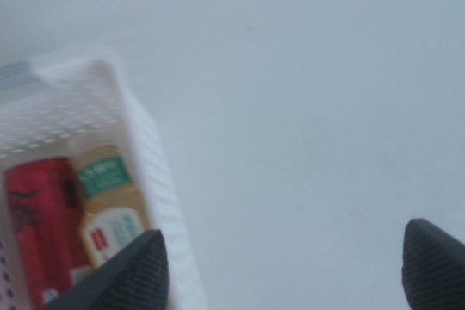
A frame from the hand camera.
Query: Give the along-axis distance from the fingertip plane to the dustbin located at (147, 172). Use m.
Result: 0.171 m.
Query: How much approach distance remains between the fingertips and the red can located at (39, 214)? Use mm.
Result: 176 mm.
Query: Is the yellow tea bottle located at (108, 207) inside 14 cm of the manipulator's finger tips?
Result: No.
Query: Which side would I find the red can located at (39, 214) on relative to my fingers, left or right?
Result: Left.
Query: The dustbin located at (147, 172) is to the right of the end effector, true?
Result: No.
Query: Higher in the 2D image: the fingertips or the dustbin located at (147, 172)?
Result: The dustbin located at (147, 172).
